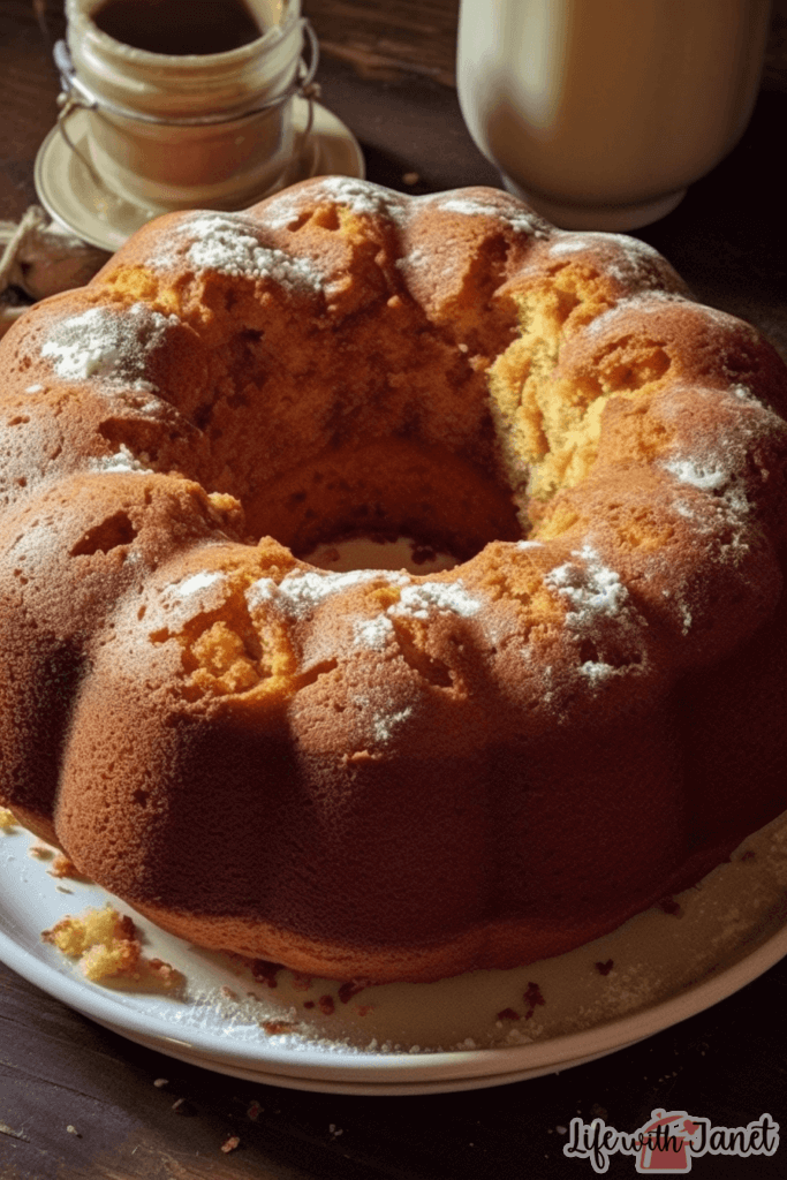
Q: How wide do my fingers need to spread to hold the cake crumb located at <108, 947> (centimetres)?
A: Approximately 2.1cm.
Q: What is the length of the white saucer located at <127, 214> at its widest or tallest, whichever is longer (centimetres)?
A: Best guess, 12.4cm.
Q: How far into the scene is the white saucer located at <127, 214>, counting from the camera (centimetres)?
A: I'd say 84.6cm.
